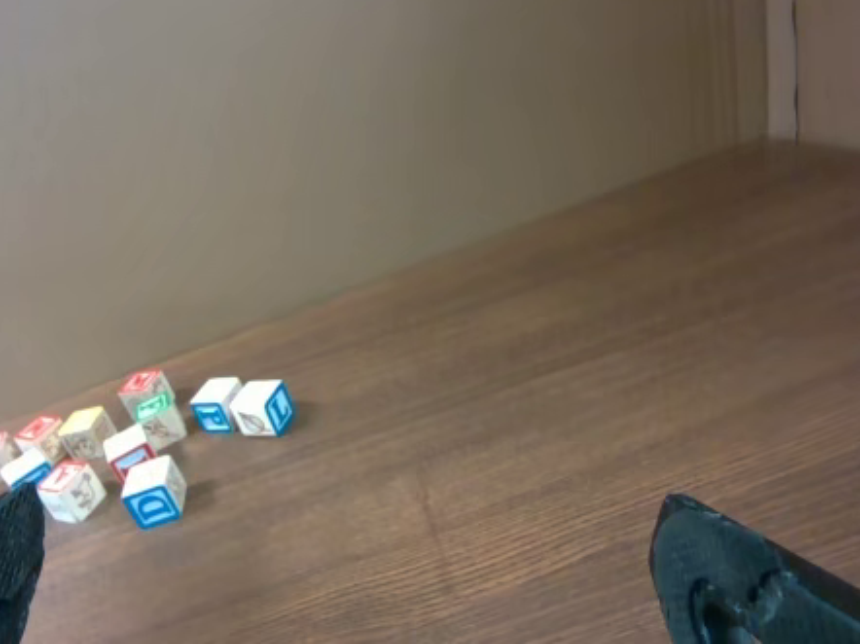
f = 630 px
### hey which is nearer the gripper tips, the blue-edged cube @ (x=152, y=495) or the blue-sided cube @ (x=213, y=399)?
blue-edged cube

### Sideways, where's the red-faced cube @ (x=127, y=448) compared to the fingertips (centimeters)? Digits only. Positive means right.
-16.0

### How far does the hand need to go straight ahead to be even with the red-faced cube @ (x=127, y=448) (centimeters)? Digits only.
29.0

